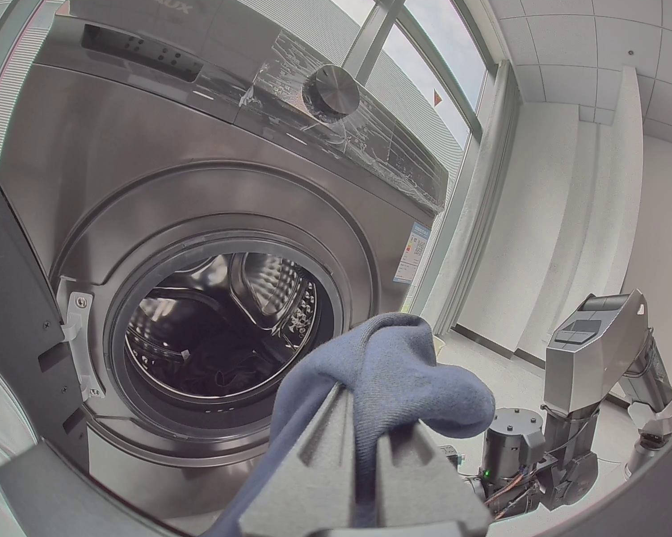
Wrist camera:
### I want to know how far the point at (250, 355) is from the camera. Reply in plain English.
That's 0.410 m.

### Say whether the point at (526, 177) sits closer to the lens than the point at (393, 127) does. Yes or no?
no

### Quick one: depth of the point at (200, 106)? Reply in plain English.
Somewhere near 0.155 m.

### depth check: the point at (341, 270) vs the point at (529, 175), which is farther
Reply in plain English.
Farther: the point at (529, 175)

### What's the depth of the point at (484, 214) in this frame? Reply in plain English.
That's 1.847 m.

